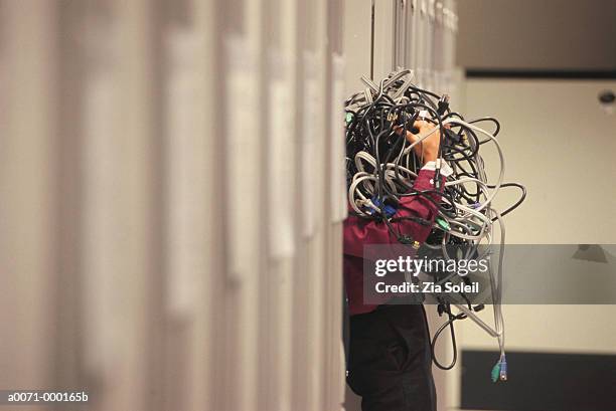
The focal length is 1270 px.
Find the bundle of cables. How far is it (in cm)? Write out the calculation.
Pixel: (460, 188)
Edge pixels: (381, 82), (505, 378)
Size in the image = √((505 − 381)² + (378 − 82)²) = 321 px
Physical size ≈ 88.0 cm
Distance = focal length × physical size ÷ size in the image = 1270 × 88.0 ÷ 321 = 348.2 cm
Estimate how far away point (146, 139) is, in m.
1.965
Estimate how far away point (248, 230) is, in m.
2.285
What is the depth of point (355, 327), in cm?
355.0
